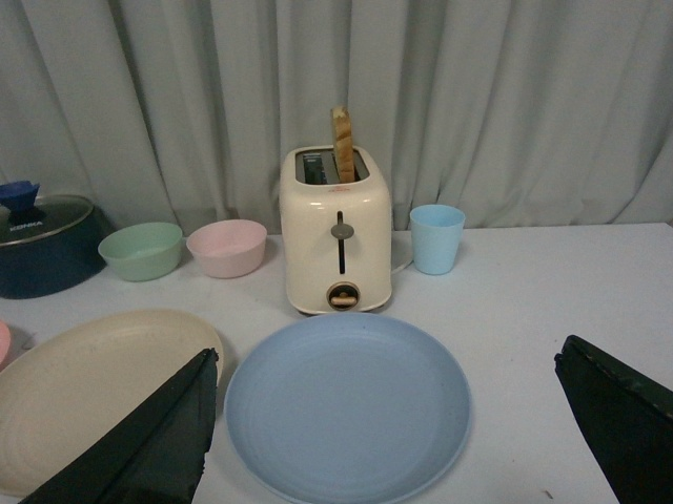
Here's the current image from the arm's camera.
Is pixel (x=493, y=411) at a shallower depth than pixel (x=184, y=330)?
Answer: yes
Tell me if pixel (x=246, y=476) is farther away than pixel (x=471, y=316).
Answer: no
What's the camera-distance offset of pixel (x=145, y=172) beyond the beige plate located at (x=96, y=390)? Report lengths in inches.
Answer: Roughly 8.1 inches farther from the camera.
Less than 28 inches from the camera: is that where the light blue plate located at (x=347, y=407) is?
Answer: yes
Which is further into the scene, pixel (x=484, y=153) or pixel (x=238, y=447)?
Answer: I think pixel (x=484, y=153).
Between the beige plate located at (x=96, y=390) and pixel (x=145, y=172), what's the distance? Report lengths in inches.
Answer: Straight line: 13.3 inches.
